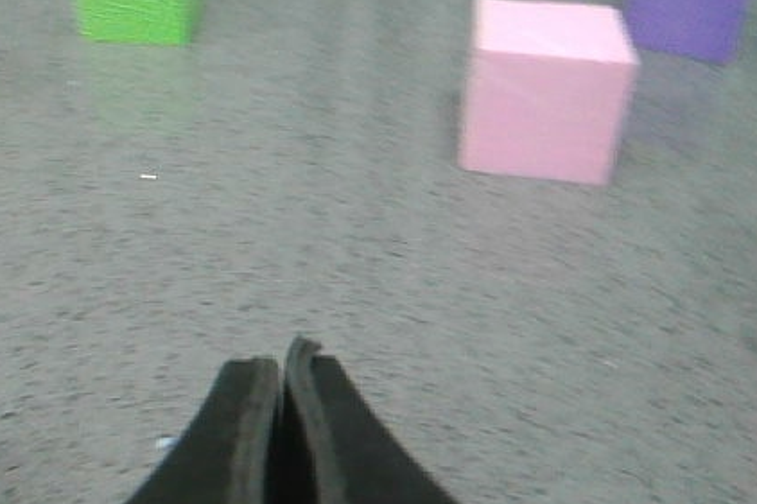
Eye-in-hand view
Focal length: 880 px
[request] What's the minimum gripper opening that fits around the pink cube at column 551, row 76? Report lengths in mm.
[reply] 67 mm.
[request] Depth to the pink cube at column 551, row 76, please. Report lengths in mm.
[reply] 366 mm.
